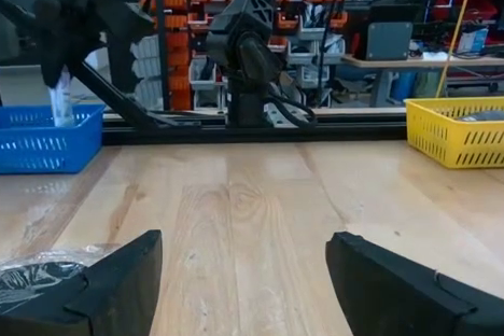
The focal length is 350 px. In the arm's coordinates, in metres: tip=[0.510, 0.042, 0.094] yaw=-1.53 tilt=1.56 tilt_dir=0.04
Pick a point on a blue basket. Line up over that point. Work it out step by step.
Blue basket: pixel (8, 140)
Going straight down, the gripper lands: below the picture
Error right in the picture ~ -0.225 m
Error up in the picture ~ 0.268 m
Picture right, in the arm's axes = (cos(yaw), sin(yaw)) = (cos(-1.53), sin(-1.53)) = (0.041, -0.999)
Picture up, in the arm's axes = (-sin(yaw), cos(yaw)) = (0.999, 0.041)
Move = error right * picture right + error up * picture up = -0.225 * (0.041, -0.999) + 0.268 * (0.999, 0.041) = (0.259, 0.236) m
Target = tip + move = (0.510, 0.042) + (0.259, 0.236) = (0.769, 0.278) m
Length of the move = sqrt(0.259**2 + 0.236**2) = 0.350 m
Lined up already (within 0.02 m)? 0.350 >= 0.02, so no
